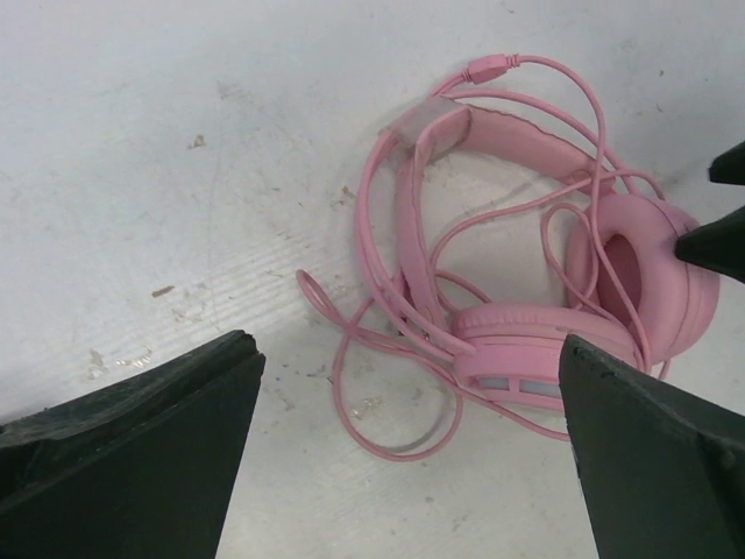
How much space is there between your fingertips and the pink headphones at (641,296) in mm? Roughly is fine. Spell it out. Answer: One hundred eighty-six millimetres
